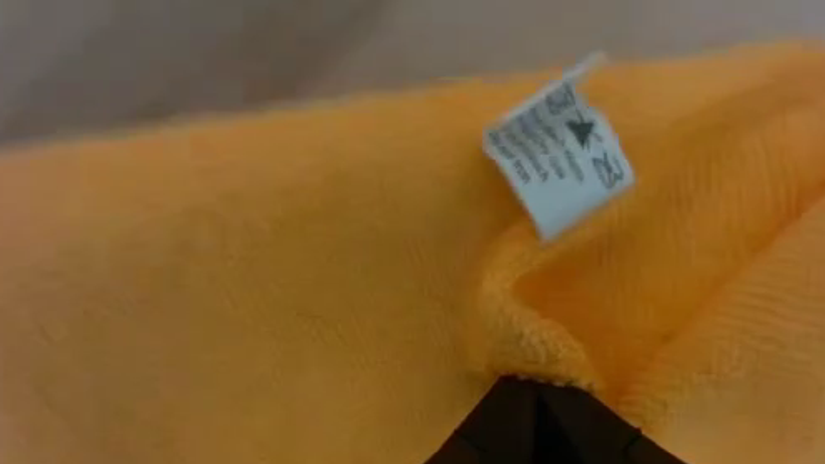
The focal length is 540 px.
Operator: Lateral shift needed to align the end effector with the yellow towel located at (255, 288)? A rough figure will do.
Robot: 5 centimetres left
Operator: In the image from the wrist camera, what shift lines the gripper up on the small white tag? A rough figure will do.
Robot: 0 centimetres right, 5 centimetres up
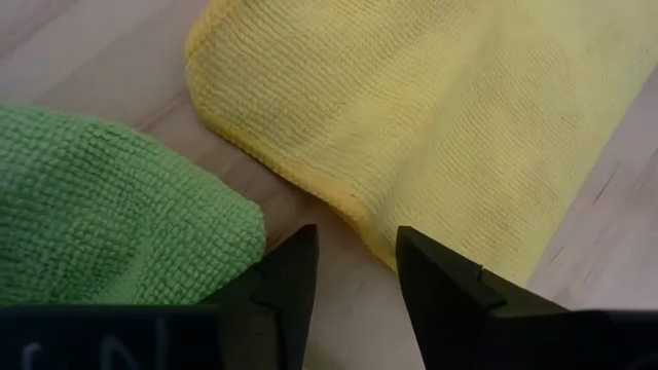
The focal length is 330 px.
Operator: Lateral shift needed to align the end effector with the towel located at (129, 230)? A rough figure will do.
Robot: 6 centimetres left
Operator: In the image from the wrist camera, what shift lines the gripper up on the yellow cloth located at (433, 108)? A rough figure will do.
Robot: 2 centimetres right, 4 centimetres up
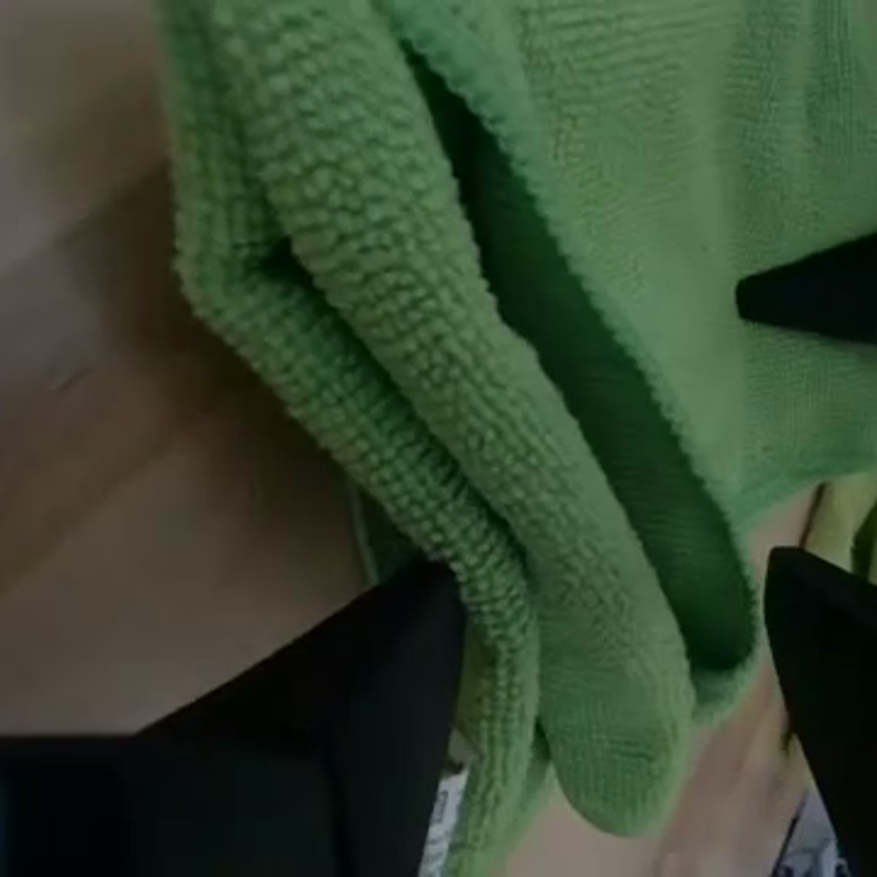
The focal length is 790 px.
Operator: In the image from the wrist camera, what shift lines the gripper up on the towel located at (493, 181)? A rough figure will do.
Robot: 2 centimetres left, 5 centimetres up
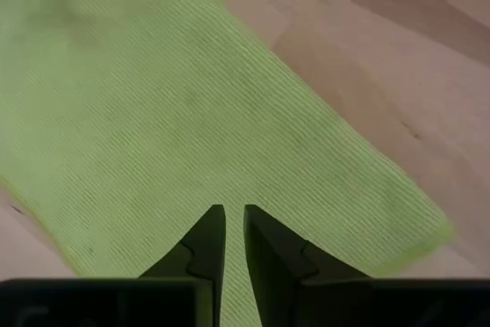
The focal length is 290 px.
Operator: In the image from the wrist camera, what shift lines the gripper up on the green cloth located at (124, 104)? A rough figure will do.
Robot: 6 centimetres left, 3 centimetres up
